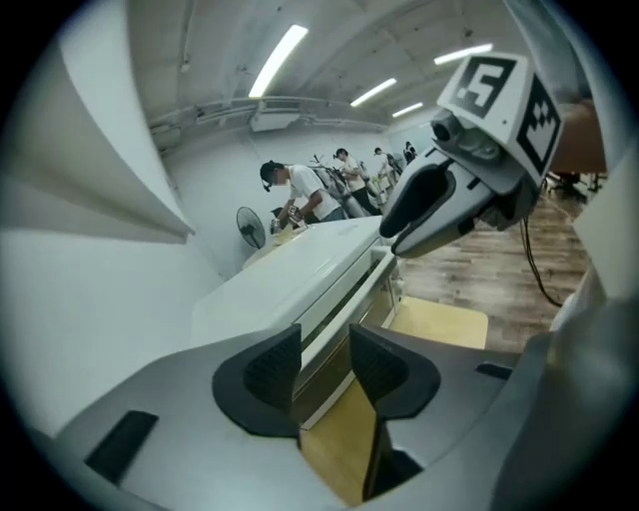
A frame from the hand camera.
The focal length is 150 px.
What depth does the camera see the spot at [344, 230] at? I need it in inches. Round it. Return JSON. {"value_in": 13}
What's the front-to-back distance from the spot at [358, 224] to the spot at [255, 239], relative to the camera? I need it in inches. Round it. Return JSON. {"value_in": 94}
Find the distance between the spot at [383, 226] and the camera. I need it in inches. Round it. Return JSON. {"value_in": 6}
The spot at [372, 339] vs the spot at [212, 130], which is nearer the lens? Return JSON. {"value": "spot at [372, 339]"}
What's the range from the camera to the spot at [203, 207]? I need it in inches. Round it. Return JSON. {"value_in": 90}
